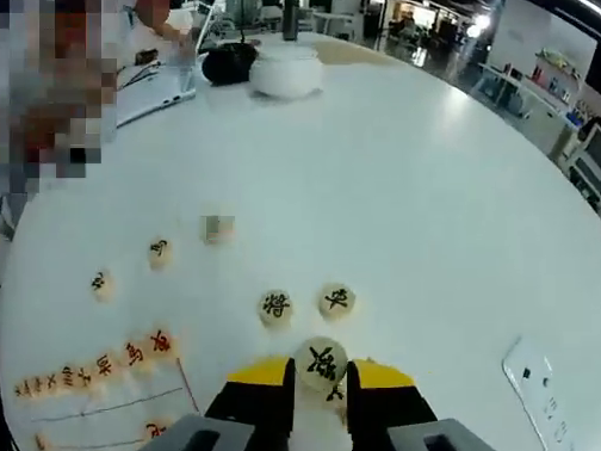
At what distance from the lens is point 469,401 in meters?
0.124

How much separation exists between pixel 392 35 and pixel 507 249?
526.7 centimetres

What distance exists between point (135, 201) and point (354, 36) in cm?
552.5

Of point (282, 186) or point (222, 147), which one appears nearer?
point (282, 186)

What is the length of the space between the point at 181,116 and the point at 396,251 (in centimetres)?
41.0

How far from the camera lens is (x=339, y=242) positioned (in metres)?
0.218

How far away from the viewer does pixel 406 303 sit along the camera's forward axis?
0.596 feet

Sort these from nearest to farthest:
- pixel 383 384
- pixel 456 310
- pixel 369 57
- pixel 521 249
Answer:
pixel 383 384 → pixel 456 310 → pixel 521 249 → pixel 369 57

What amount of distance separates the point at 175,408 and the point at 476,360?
233mm

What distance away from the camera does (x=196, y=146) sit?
0.317 metres

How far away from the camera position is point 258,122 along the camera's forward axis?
35.6cm

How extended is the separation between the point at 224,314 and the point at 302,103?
366mm

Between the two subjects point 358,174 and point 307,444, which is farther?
point 358,174

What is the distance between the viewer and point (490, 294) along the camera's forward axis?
0.182 metres

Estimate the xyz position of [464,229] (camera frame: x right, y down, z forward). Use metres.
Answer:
(0.177, 0.002, 0.232)

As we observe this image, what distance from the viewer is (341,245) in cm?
21.7

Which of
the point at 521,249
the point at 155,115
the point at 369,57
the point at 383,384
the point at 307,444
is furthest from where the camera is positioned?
the point at 369,57

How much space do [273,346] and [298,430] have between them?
6.3 cm

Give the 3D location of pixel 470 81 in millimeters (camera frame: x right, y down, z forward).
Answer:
(2758, -2493, 2997)

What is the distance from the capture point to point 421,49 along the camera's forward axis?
3489mm

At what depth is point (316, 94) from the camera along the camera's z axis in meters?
0.434

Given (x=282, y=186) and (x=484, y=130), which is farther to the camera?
(x=484, y=130)

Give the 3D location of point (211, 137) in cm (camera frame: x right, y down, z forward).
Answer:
(-12.8, -12.6, 33.0)
